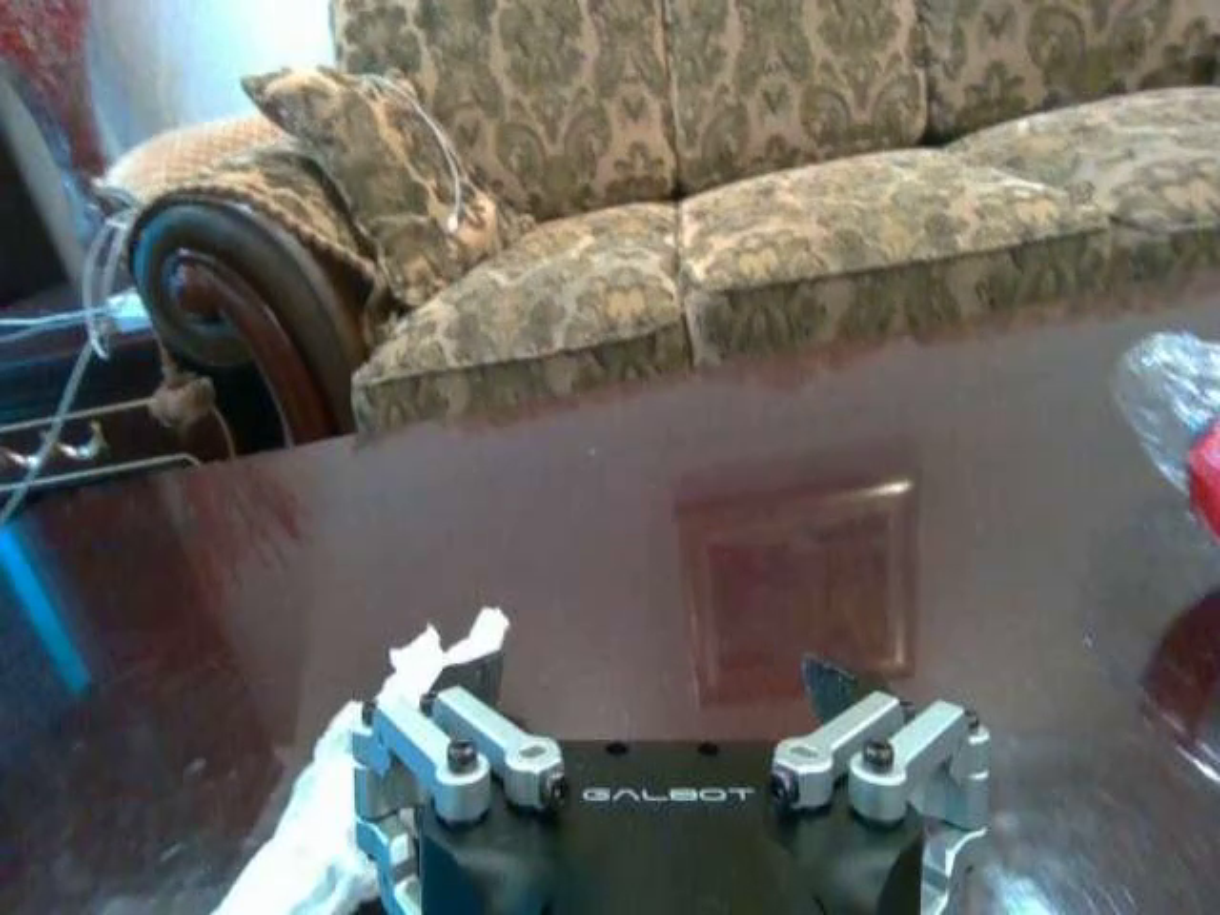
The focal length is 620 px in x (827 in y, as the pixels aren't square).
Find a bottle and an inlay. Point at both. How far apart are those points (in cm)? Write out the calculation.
Bottle: pixel (1182, 429), depth ≈ 29.0 cm
Inlay: pixel (801, 563), depth ≈ 31.8 cm
Gap across the image ≈ 18.1 cm
Depth gap = 31.8 − 29.0 = 2.8 cm
Total distance = √(gap across the image² + depth gap²) = √(18.1² + 2.8²) = 18.3 cm
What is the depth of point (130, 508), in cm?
53.7
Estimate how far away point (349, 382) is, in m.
0.98
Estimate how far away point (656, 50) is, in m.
1.33
